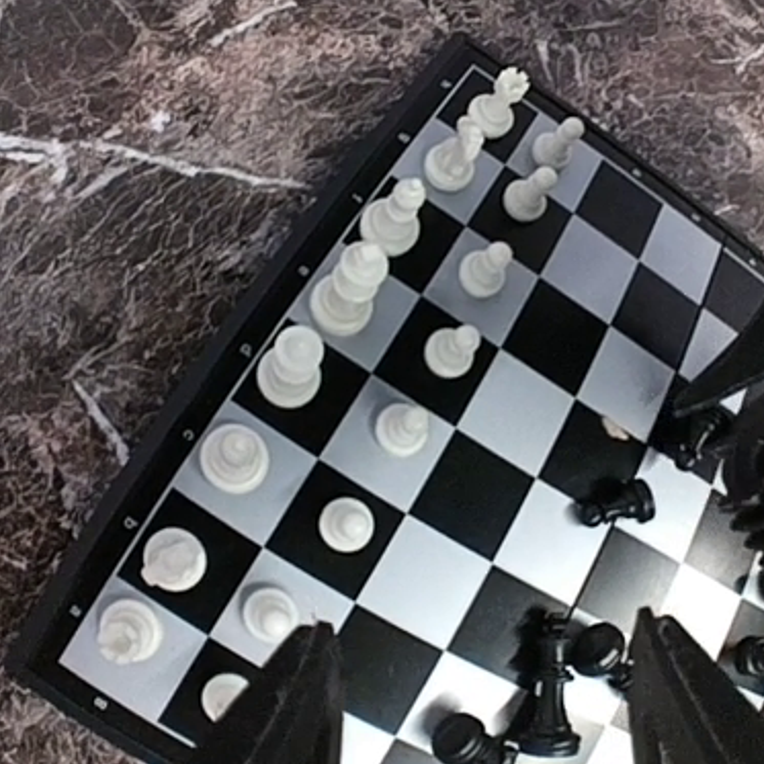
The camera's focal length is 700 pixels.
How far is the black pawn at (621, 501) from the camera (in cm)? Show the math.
True span ≈ 2.5 cm
Opposite edges: (577, 505), (653, 499)
Apparent span = √((653 − 577)² + (505 − 499)²) = 76 px
Depth = focal length × true span / apparent span = 700 × 2.5 / 76 = 23.0 cm
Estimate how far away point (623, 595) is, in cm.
21.8
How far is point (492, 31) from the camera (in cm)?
30.4
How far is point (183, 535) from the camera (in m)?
0.178
